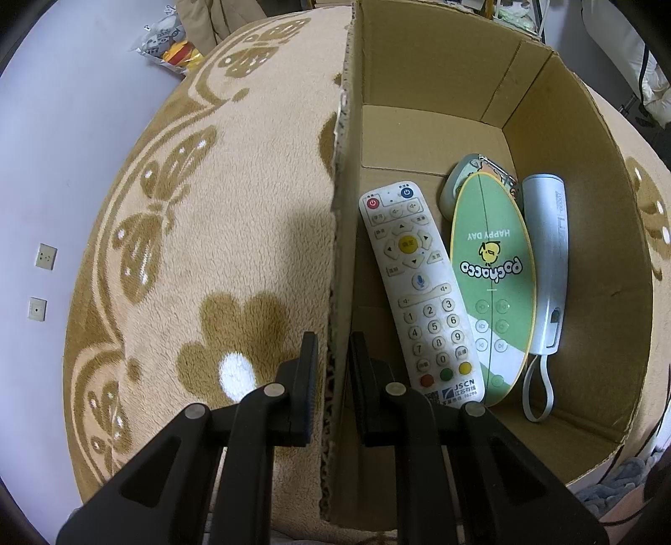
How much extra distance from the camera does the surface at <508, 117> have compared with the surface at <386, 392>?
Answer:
Roughly 8.2 cm
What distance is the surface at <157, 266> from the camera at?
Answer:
Roughly 19.3 cm
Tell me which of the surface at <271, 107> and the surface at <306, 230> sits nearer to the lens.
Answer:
The surface at <306, 230>
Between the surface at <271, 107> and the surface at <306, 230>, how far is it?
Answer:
Roughly 14.3 cm
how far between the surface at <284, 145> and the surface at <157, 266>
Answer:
Roughly 15.4 cm
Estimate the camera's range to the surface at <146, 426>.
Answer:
Roughly 16.1 cm
